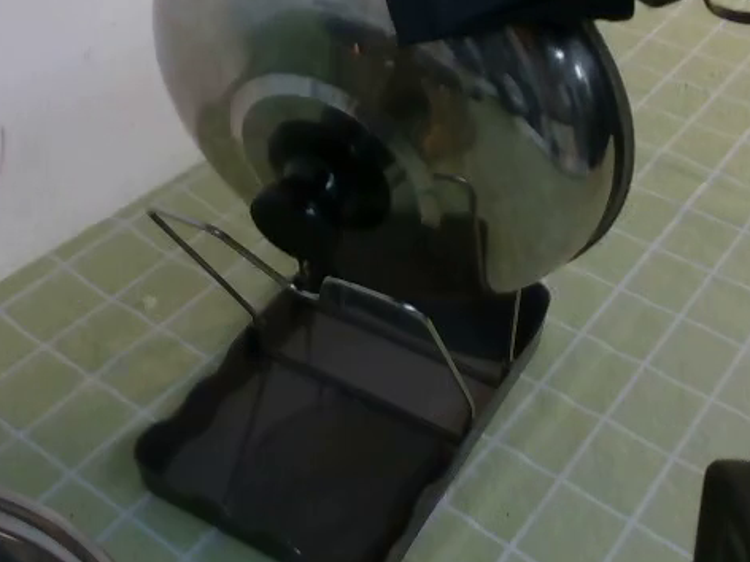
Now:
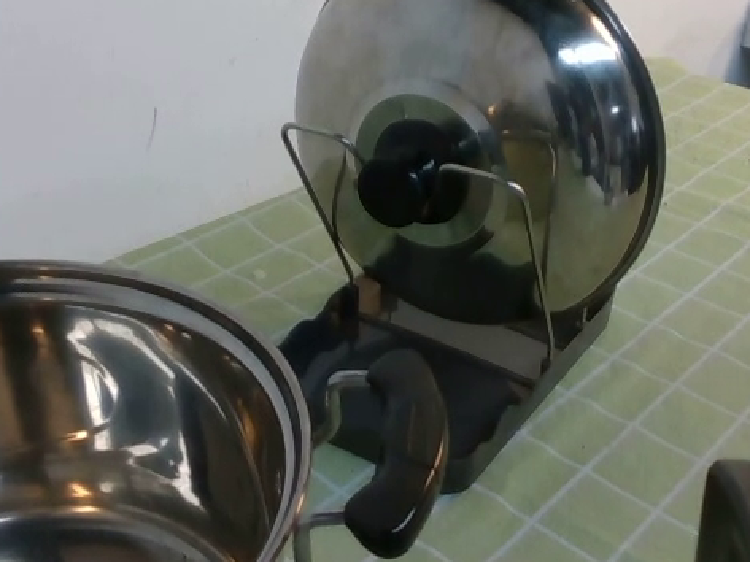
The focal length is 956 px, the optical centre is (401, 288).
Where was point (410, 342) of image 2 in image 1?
[320, 384]
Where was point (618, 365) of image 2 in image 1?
[545, 396]
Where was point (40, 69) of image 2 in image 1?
out of view
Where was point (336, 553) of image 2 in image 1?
out of view
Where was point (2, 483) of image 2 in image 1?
out of view
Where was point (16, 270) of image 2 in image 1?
out of view
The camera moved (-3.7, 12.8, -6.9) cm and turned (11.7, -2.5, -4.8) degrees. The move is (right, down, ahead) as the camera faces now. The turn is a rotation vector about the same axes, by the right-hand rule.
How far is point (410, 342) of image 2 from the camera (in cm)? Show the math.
Match in image 1: (320, 384)
Lens distortion: small
With the camera's turn undone = (320, 384) rotated by (-11.7, 2.5, 4.8) degrees = (343, 582)
Shift in y = 582 − 342 = 240 px
Pixels from centre = 582 − 288 = 294 px
Depth = (focal length × move down − pixels from centre × move ahead) ÷ shift = (956 × 12.8 − 294 × (-6.9)) ÷ 240 = (12236.8 − (-2028.6)) ÷ 240 = 14265.4 ÷ 240 = 59.4 cm
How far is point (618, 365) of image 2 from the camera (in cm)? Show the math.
Match in image 1: (545, 396)
Lens distortion: small
With the camera's turn undone = (545, 396) rotated by (-11.7, 2.5, 4.8) degrees = (577, 617)
Shift in y = 617 − 365 = 252 px
Pixels from centre = 617 − 288 = 329 px
Depth = (focal length × move down − pixels from centre × move ahead) ÷ shift = (956 × 12.8 − 329 × (-6.9)) ÷ 252 = (12236.8 − (-2270.1)) ÷ 252 = 14506.9 ÷ 252 = 57.6 cm
